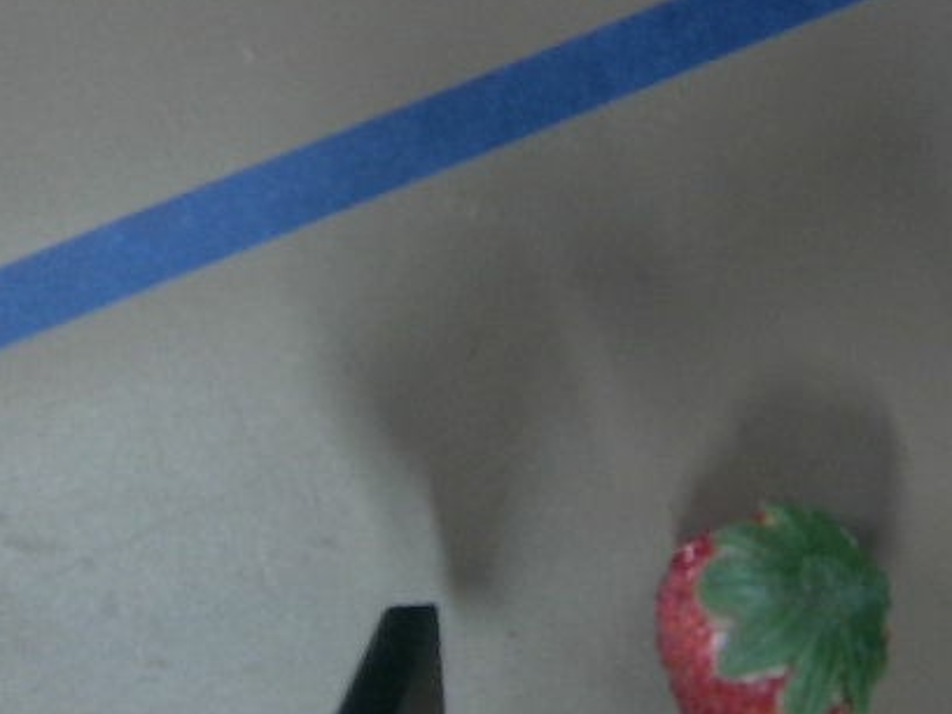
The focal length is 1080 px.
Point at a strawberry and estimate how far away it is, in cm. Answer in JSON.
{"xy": [773, 600], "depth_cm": 13.9}
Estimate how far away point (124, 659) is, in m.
0.159
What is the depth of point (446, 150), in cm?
15.1
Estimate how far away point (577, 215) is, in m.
0.155
